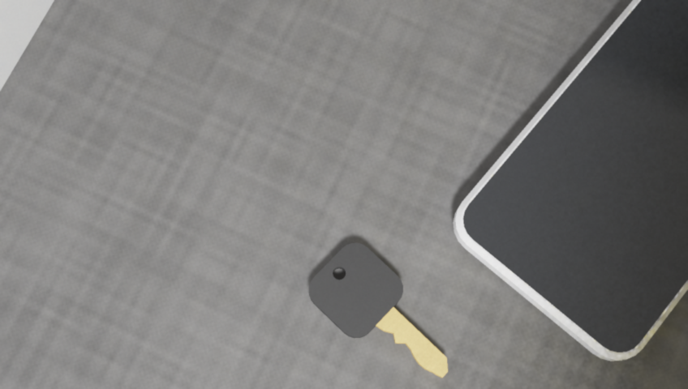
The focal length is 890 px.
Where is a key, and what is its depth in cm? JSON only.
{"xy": [370, 303], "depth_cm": 26.8}
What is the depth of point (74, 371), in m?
0.265
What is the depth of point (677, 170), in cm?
27.5
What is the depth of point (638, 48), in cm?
28.5
